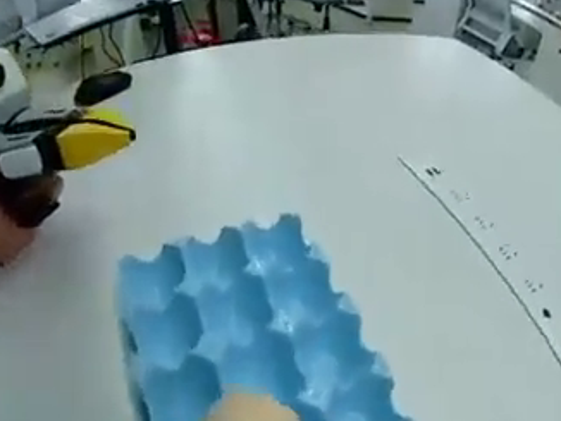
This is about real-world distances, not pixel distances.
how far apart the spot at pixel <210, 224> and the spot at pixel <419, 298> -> about 19.4cm
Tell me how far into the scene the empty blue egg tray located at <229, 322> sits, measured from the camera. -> about 23.2cm
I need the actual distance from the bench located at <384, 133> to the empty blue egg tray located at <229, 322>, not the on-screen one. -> about 33.7cm
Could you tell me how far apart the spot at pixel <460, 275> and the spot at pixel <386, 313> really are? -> about 8.9cm
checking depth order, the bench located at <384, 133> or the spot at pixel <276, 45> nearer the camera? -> the bench located at <384, 133>
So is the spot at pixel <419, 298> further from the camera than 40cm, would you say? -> no
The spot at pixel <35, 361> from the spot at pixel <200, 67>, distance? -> about 53.8cm
